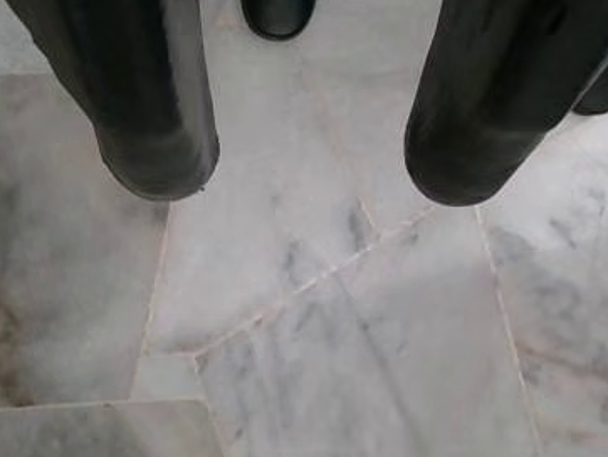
How far apart, point to point, are the surface at [121, 395] and the surface at [580, 373] (cm)? Leave out the unit.
Answer: 46.8
When you look at this photo, can you tell me which of the two, the surface at [487, 437] or the surface at [251, 0], is positioned farther away from the camera that took it?
Answer: surface at [487, 437]
is the surface at [173, 167] more distant from the lens than the surface at [121, 395]
Reply YES or NO.
Answer: NO.
What is the Euclidean distance between the surface at [251, 0] and the surface at [487, 437] (cm)? Leave out the unit.
Answer: 49.4
distance camera the surface at [378, 363]
[cm] Leave out the unit.
Answer: 66.9
